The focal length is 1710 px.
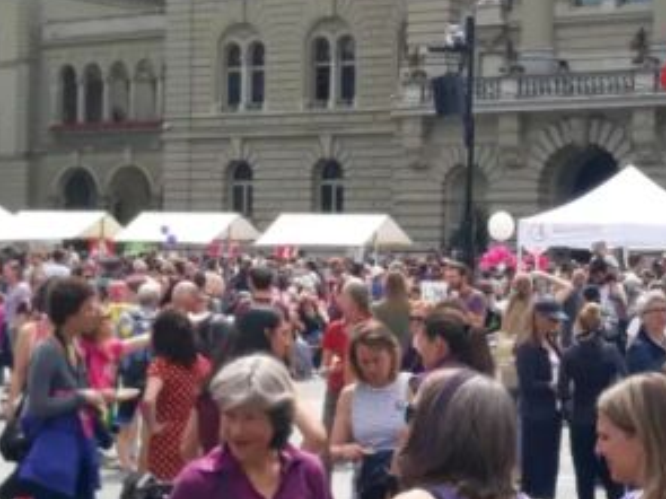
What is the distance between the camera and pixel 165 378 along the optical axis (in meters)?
9.72

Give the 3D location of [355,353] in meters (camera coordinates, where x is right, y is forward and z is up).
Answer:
(0.11, 8.25, -0.50)

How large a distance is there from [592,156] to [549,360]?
117 ft

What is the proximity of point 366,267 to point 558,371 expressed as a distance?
20928 mm

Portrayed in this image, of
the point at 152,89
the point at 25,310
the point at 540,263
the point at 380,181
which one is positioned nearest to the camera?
the point at 25,310

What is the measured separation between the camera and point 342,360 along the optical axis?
1140cm

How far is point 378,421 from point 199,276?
13.1m

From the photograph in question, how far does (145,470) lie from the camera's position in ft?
33.3

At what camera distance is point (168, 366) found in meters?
9.72

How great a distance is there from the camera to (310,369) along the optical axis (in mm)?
21818

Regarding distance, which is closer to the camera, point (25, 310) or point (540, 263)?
point (25, 310)

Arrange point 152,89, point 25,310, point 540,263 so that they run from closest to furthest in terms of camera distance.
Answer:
point 25,310
point 540,263
point 152,89

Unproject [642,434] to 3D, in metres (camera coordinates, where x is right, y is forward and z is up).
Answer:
(0.86, 4.71, -0.51)

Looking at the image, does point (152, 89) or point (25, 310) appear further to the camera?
point (152, 89)

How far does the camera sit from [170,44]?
190 feet

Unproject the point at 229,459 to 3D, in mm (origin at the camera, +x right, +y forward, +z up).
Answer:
(-299, 4936, -605)

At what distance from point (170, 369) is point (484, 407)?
569 cm

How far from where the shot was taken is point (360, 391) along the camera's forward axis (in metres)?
8.26

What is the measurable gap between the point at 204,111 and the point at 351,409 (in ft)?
162

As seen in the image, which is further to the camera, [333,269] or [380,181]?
[380,181]

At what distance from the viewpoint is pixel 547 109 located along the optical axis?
45578 mm

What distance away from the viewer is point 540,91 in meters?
45.7

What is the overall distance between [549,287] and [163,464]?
24.6 ft
